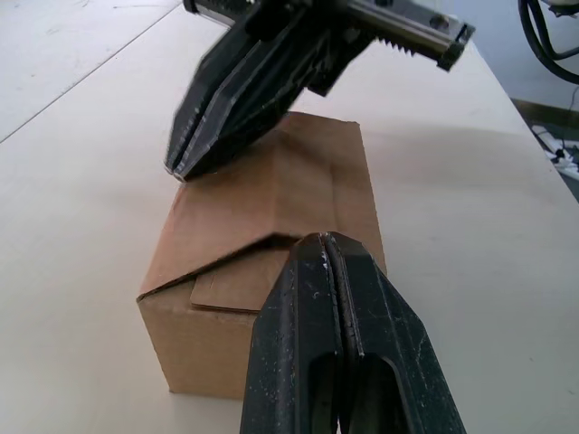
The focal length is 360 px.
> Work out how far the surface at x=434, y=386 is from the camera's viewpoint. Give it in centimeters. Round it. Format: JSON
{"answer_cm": 6}
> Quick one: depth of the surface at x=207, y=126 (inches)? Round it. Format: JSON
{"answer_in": 4}
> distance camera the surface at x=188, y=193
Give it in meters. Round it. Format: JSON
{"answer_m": 0.12}
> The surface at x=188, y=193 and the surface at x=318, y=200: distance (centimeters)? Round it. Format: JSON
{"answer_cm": 4}
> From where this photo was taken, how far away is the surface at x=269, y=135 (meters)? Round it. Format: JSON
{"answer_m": 0.13}
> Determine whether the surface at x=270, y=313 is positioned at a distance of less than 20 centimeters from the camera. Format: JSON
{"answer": true}
